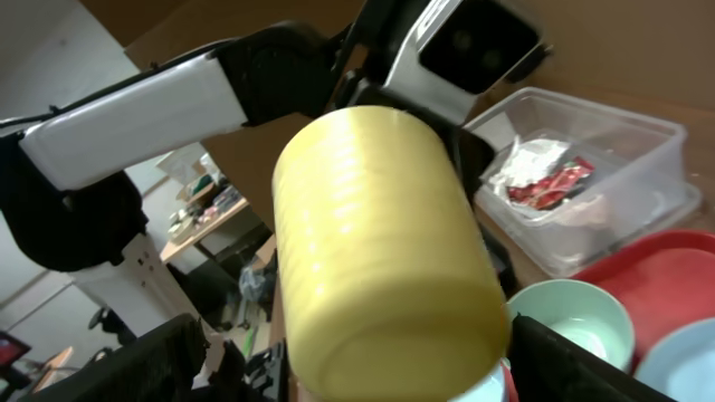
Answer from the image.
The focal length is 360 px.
<question>Along the gripper frame's vertical axis, how far is the cup near (384, 257) from where the gripper points? (Unit: centimeters)</question>
<answer>Up 2.8 centimeters</answer>
<question>I'd like the distance from the camera to the cup near (384, 257). (Unit: centimeters)</question>
<answer>Approximately 7.7 centimeters</answer>
<question>Which direction and how far sideways to align the fingertips with the cup near (384, 257)? (Unit: centimeters)</question>
<answer>Right 0.7 centimeters</answer>
